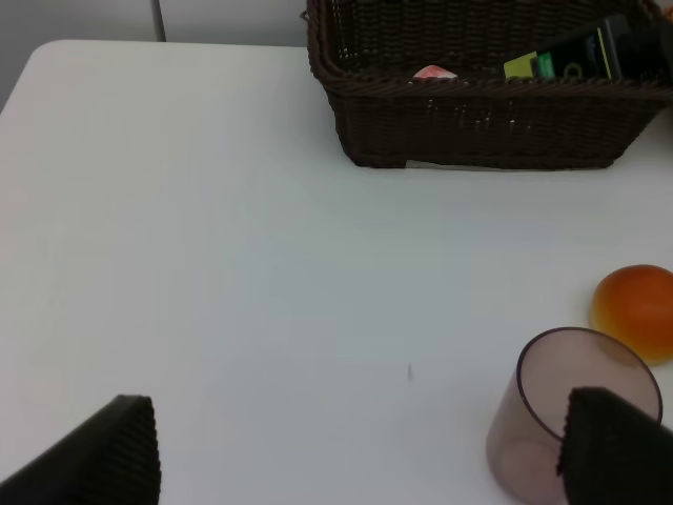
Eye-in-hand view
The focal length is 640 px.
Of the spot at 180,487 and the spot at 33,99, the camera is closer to the spot at 180,487.
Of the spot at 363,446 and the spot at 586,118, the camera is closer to the spot at 363,446.
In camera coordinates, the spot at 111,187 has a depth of 513mm.
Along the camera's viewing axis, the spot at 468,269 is 476mm out.
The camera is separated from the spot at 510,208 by 521mm.
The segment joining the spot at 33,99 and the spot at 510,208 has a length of 430mm.
